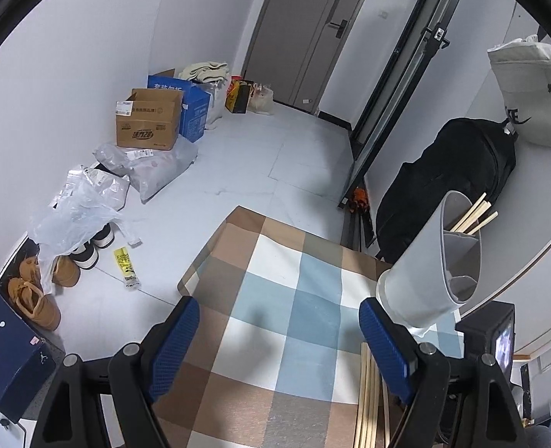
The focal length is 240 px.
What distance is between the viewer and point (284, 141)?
1540 millimetres

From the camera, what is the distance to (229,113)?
5.349 ft

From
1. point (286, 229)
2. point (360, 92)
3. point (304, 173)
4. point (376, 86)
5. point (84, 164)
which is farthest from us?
point (360, 92)

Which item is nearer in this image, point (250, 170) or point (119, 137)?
point (119, 137)

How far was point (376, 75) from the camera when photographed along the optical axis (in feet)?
5.864

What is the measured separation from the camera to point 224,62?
1.680 meters

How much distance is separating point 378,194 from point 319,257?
36.58 inches

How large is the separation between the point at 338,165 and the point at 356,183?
0.533 meters

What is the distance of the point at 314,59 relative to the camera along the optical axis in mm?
1849

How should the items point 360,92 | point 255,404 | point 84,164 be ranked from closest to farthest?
point 255,404, point 84,164, point 360,92

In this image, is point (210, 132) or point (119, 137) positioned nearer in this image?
point (119, 137)

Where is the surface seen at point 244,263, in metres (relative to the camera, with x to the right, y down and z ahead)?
(-0.036, 0.047, 0.277)

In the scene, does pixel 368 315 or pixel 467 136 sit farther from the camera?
pixel 467 136

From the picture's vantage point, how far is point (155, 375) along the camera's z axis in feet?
0.190

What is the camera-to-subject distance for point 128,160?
0.788 metres

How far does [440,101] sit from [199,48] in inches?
56.68

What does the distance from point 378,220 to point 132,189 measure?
924 mm

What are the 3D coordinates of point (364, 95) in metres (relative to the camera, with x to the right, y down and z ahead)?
(0.862, -1.276, 1.962)

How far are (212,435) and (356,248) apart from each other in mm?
904

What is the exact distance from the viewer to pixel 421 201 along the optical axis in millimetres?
479

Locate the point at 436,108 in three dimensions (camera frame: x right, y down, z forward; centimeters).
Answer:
(66.1, -49.5, 73.1)

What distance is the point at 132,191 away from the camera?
2.753ft

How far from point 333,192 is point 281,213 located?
39.8 centimetres
